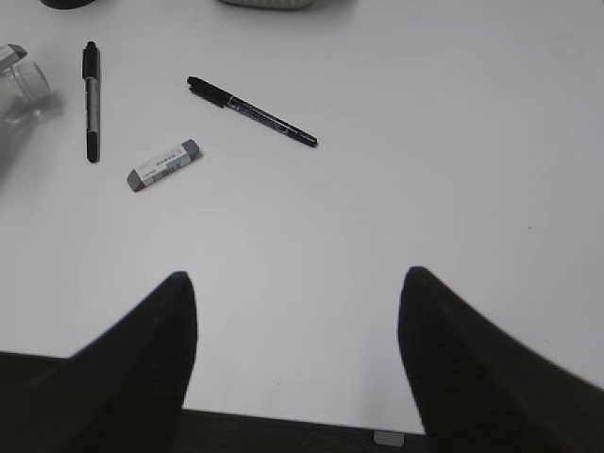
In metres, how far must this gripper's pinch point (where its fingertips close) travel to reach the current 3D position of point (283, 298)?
0.228

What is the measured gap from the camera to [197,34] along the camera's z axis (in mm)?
473

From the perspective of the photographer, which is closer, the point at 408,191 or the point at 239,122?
the point at 408,191

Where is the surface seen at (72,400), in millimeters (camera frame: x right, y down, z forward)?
(-33, 28, 67)

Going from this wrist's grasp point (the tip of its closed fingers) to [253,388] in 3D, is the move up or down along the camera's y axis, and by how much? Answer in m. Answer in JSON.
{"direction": "down", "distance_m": 0.097}

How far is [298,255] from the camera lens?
0.361 meters

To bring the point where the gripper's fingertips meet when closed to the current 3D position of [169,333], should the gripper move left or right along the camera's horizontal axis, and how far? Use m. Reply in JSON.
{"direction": "left", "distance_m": 0.027}

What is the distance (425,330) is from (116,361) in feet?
0.203

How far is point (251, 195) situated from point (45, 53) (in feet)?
0.876

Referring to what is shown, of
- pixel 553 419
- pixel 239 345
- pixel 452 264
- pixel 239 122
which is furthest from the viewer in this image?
pixel 239 122

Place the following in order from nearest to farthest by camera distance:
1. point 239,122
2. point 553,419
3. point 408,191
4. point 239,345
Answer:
1. point 553,419
2. point 239,345
3. point 408,191
4. point 239,122

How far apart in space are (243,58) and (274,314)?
0.258m

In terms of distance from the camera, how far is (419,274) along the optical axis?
0.374 feet

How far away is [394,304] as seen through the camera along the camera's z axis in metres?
0.343

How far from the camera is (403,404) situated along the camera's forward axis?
12.27 inches

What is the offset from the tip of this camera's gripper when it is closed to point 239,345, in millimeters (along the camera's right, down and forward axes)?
(-45, 72, 208)

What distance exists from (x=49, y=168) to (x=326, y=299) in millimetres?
262

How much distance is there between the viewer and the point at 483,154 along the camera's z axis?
403 millimetres

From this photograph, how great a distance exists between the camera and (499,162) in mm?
399

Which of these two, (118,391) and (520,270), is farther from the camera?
(520,270)

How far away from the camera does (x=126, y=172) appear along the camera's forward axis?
39.8cm

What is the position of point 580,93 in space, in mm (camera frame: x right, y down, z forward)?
(256, -106, 432)

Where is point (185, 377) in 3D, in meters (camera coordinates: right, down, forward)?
(-0.028, 0.040, 0.110)

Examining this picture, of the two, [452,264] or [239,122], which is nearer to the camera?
[452,264]

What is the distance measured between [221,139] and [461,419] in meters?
0.359

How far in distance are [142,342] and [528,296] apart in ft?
1.077

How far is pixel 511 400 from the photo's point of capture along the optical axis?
66mm
